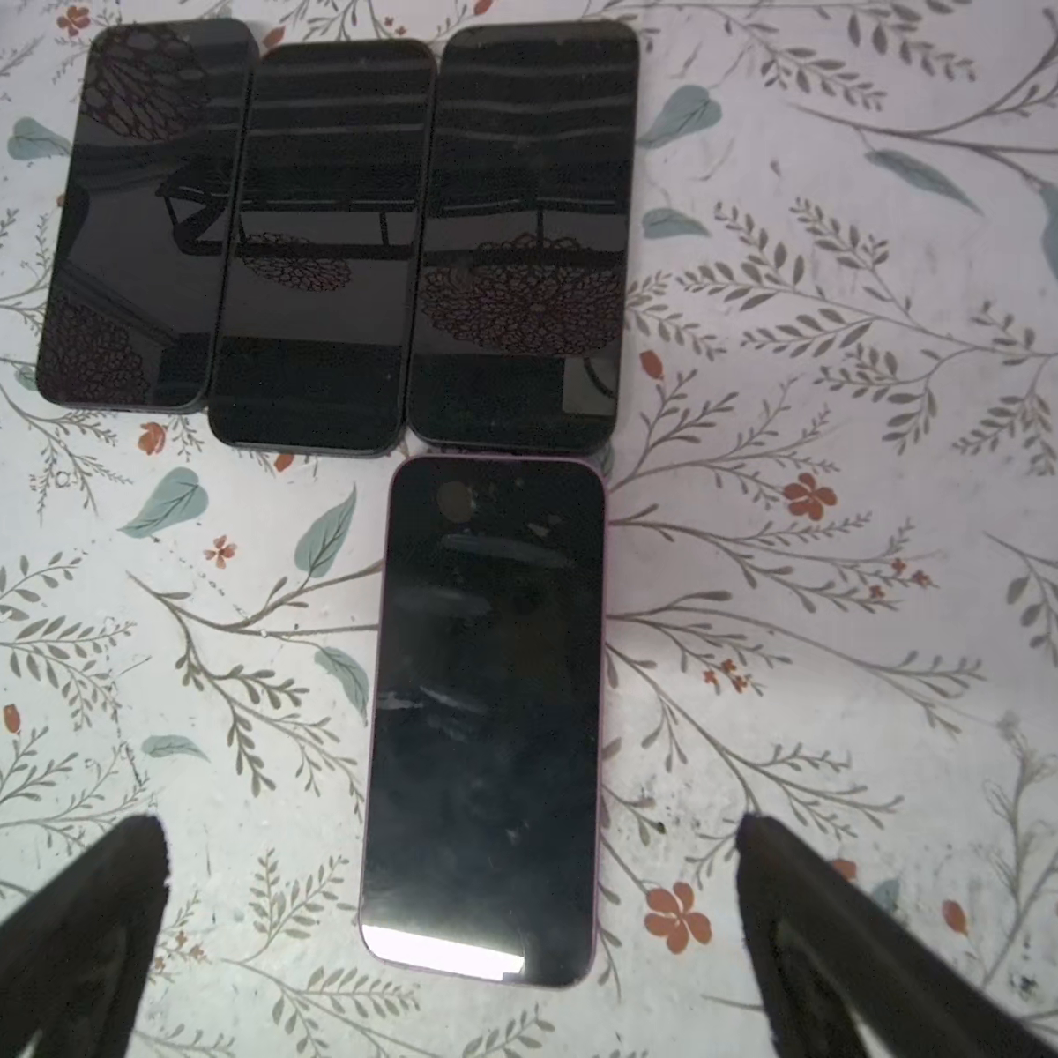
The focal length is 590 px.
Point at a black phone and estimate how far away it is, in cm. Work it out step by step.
Pixel: (532, 152)
Edges: (424, 225), (628, 241)
Size in the image = √((628 - 424)² + (241 - 225)²) = 205 px
Physical size ≈ 7.1 cm
Depth = focal length · physical size / size in the image = 590 · 7.1 / 205 = 20.4 cm
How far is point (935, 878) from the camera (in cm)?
17.0
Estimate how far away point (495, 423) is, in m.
0.199
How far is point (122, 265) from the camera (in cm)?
22.4
